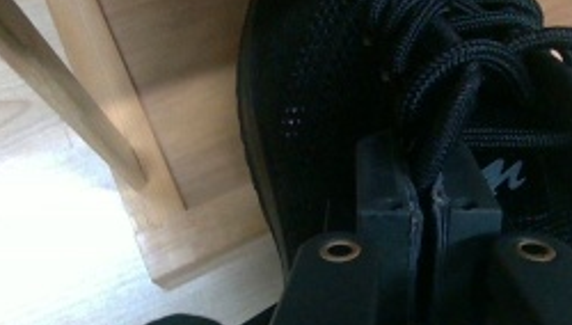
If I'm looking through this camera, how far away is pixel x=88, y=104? That's 15.6 centimetres.
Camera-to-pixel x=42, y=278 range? That's 20.3 centimetres.
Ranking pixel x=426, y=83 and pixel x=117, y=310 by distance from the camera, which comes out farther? Pixel x=117, y=310 is farther.
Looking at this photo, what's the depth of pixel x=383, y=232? Somewhere near 7.8 centimetres.
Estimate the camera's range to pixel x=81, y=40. I'd say 23.4 centimetres.
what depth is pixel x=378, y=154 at Somewhere near 9.6 centimetres.
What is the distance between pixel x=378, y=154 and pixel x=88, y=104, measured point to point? 9.8 centimetres
